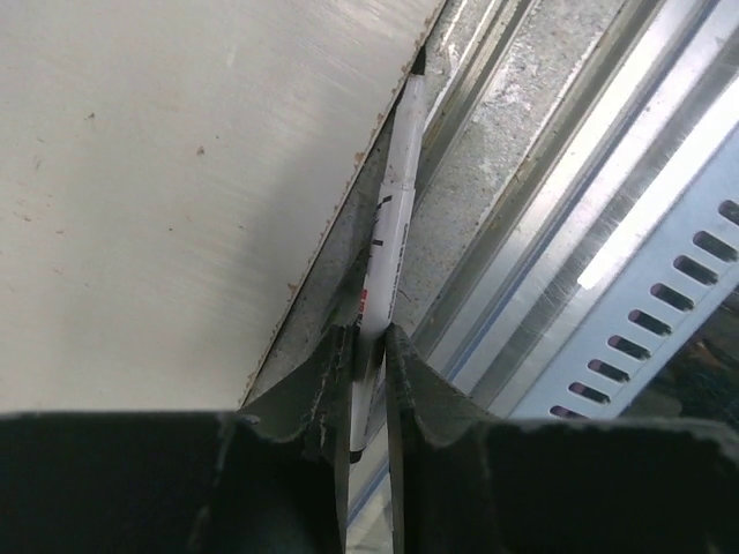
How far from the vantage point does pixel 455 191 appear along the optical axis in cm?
13.4

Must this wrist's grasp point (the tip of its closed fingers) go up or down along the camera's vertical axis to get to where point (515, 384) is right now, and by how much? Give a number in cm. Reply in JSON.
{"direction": "down", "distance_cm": 1.9}

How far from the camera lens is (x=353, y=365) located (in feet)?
0.430

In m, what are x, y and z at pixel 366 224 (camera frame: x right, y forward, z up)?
(-0.001, 0.136, 0.017)

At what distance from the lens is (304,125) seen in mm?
122

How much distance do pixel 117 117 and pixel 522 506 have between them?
0.133 meters

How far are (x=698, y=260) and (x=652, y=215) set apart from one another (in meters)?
0.024

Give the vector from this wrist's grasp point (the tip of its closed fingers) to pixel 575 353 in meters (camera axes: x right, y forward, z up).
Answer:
(0.071, 0.007, -0.007)

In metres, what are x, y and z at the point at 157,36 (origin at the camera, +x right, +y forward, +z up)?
(-0.053, 0.112, 0.062)

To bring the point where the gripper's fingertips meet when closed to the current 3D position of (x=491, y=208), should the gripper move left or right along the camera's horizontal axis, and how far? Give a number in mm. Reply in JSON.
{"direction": "right", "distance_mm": 37}

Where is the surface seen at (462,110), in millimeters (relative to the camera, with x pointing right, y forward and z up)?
(26, 125, 48)

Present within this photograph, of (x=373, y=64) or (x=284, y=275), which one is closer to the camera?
(x=373, y=64)

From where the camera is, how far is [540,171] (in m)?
0.133

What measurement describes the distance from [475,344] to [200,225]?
9.6 cm

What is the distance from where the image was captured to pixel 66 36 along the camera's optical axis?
11.2 cm

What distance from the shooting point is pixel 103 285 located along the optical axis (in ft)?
0.457

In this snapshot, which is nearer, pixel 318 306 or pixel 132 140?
pixel 132 140

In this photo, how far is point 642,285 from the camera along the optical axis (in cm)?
14.7

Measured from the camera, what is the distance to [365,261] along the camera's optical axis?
0.141 metres

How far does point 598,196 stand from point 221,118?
4.36 inches

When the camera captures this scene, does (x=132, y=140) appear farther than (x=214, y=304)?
No

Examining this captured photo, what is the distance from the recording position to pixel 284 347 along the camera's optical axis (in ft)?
0.499

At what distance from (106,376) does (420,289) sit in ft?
0.362

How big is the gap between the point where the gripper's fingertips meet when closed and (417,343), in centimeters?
1.8
